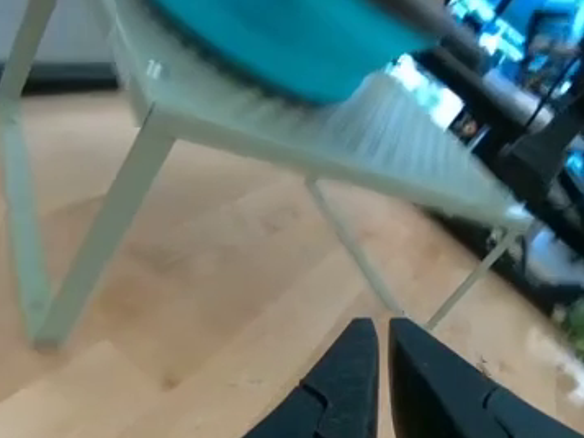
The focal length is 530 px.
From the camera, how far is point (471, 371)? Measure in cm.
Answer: 7.7
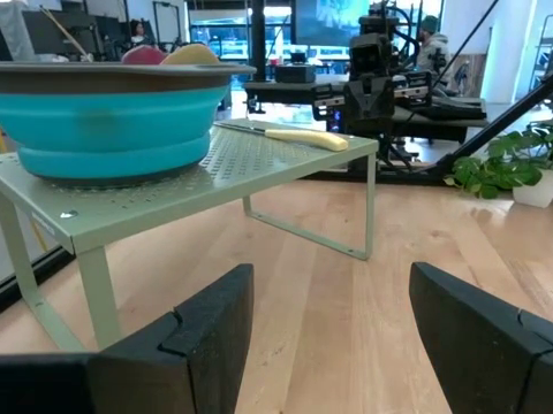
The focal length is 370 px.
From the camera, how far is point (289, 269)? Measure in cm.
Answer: 45.0
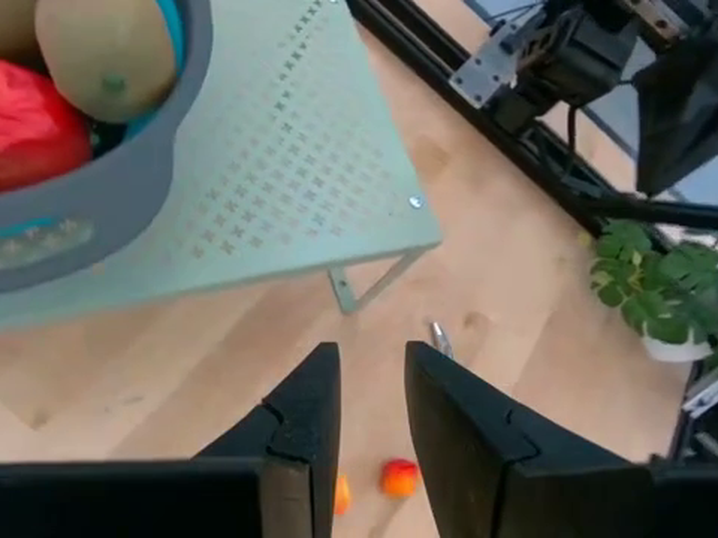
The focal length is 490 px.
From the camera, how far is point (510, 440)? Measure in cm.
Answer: 6.5
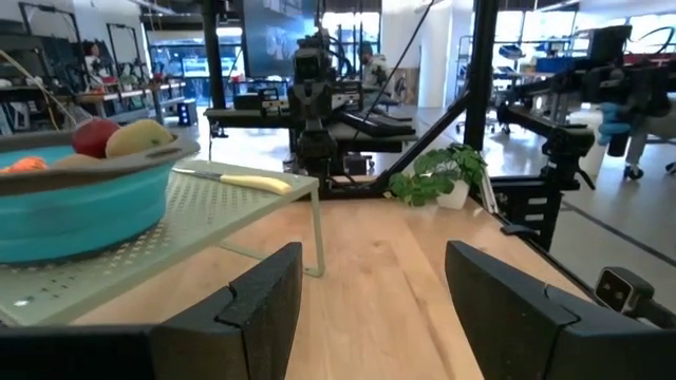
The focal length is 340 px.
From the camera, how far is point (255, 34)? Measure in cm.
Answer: 110.4
